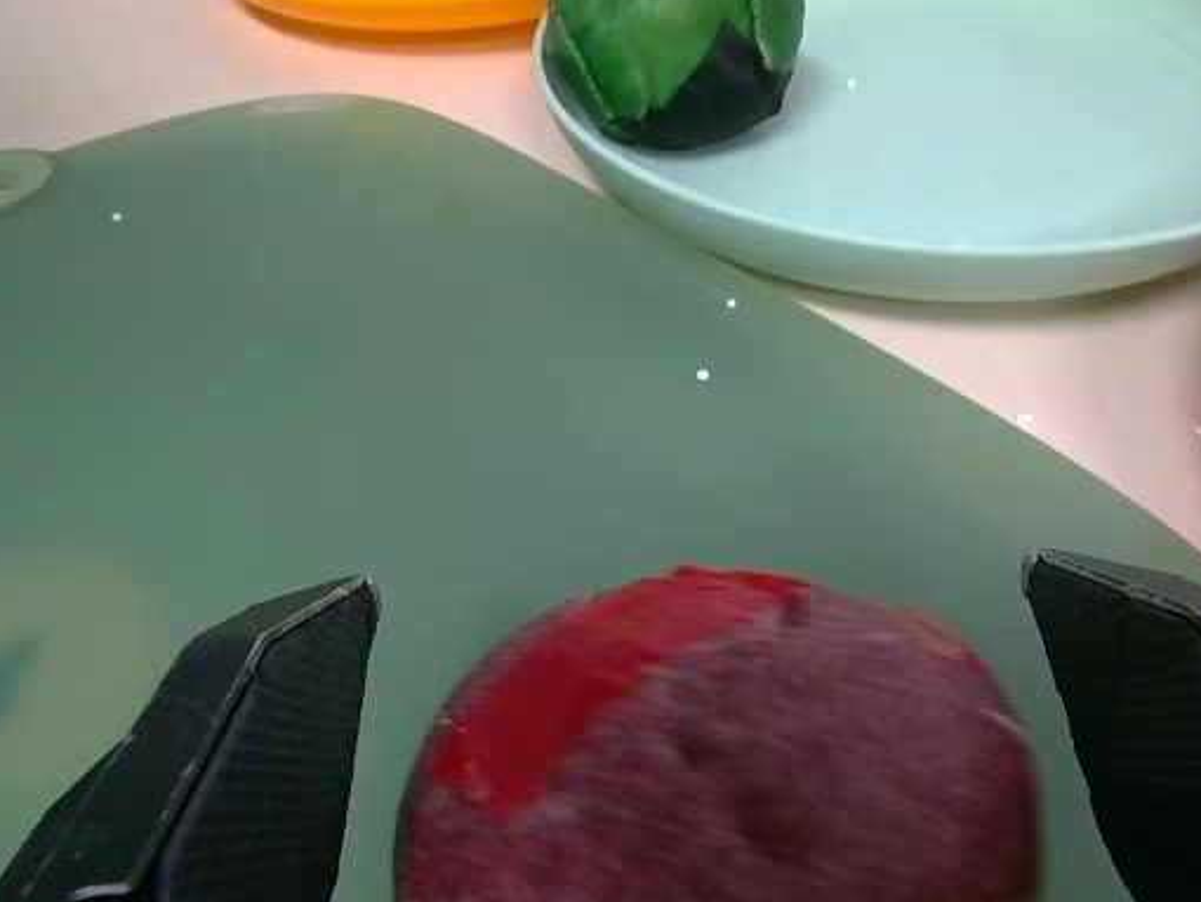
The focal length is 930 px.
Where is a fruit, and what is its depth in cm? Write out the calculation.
Position in the image: (728, 827)
Edges: (396, 838), (1039, 838)
Size in the image = 1039 − 396 = 643 px
Physical size ≈ 5.7 cm
Depth = focal length × physical size / size in the image = 930 × 5.7 / 643 = 8.2 cm
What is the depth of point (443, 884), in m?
0.078
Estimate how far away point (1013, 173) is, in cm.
22.2
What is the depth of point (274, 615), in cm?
8.1
